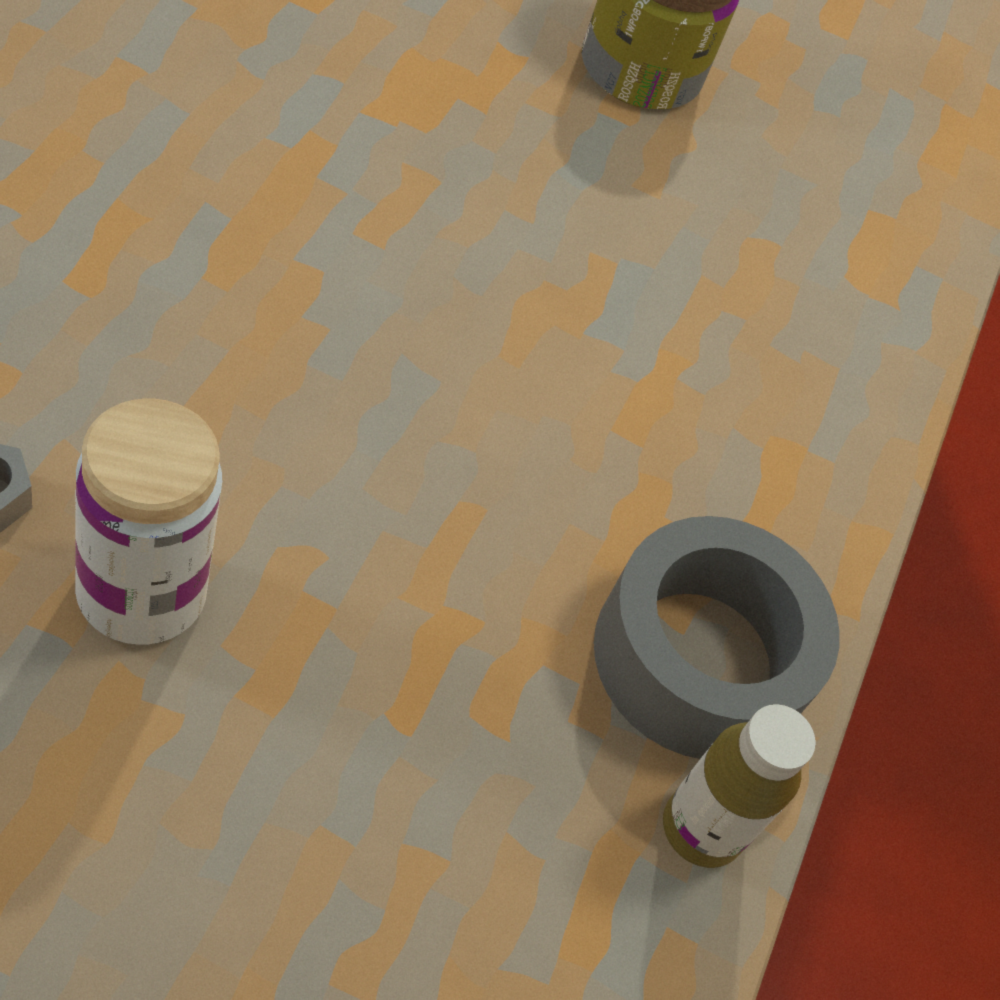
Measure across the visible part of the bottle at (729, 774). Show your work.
Physical span ≈ 4.1 cm
Edge pixels: (706, 752), (774, 816)
Span in the image = √((774 − 706)² + (816 − 752)²) = 93 px
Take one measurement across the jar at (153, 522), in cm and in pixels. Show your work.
Physical span ≈ 6.0 cm
Edge pixels: (76, 522), (216, 522)
Span in the image = 216 − 76 = 140 px
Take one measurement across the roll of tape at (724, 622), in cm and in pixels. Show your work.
Physical span ≈ 12.2 cm
Edge pixels: (601, 678), (820, 580)
Span in the image = √((820 − 601)² + (678 − 580)²) = 240 px
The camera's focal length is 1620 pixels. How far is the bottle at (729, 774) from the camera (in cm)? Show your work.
Depth = focal length × physical span / span in the image = 1620 × 4.1 / 93 = 71.4 cm
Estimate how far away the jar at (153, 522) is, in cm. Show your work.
Depth = focal length × physical span / span in the image = 1620 × 6.0 / 140 = 69.4 cm
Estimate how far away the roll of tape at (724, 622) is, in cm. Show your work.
Depth = focal length × physical span / span in the image = 1620 × 12.2 / 240 = 82.3 cm
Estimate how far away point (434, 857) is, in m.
0.75
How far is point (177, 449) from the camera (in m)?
0.69
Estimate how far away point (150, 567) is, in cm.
70.6
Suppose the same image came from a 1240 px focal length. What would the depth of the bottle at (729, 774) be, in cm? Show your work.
Depth = focal length × physical span / span in the image = 1240 × 4.1 / 93 = 54.7 cm
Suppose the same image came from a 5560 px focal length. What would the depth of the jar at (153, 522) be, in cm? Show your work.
Depth = focal length × physical span / span in the image = 5560 × 6.0 / 140 = 238.3 cm
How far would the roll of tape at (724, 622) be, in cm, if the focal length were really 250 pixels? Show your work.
Depth = focal length × physical span / span in the image = 250 × 12.2 / 240 = 12.7 cm
